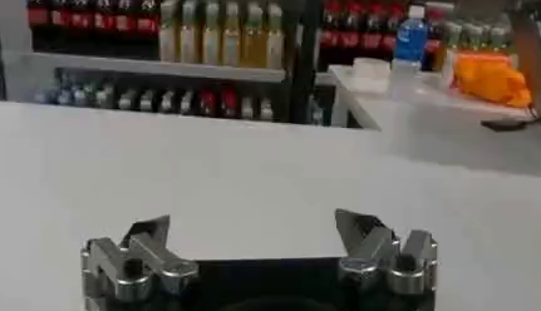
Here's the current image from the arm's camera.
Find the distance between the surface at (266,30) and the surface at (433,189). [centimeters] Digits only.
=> 97.3
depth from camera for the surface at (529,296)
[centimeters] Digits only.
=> 37.7
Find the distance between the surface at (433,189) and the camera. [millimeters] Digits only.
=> 549
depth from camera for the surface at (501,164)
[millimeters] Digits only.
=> 661
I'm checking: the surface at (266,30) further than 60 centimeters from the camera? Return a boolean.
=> True
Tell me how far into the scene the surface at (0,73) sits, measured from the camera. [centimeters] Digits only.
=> 125.4
